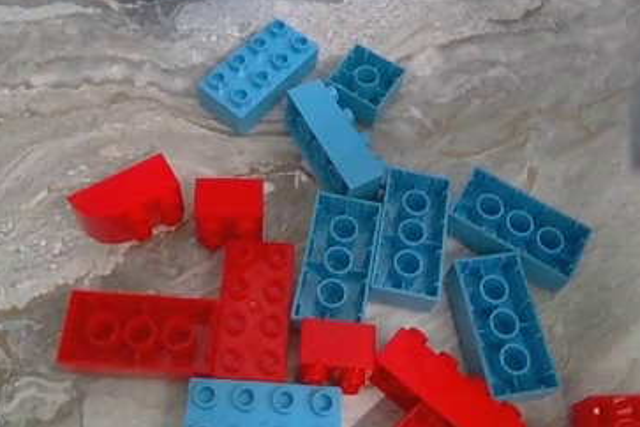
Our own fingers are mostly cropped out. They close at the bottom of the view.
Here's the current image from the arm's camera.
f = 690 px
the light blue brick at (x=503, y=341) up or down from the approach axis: down
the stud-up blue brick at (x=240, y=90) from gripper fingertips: 27.8 cm
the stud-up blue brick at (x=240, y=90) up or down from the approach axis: down
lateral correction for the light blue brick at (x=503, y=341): 8.2 cm to the right
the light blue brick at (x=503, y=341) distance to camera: 30.6 cm
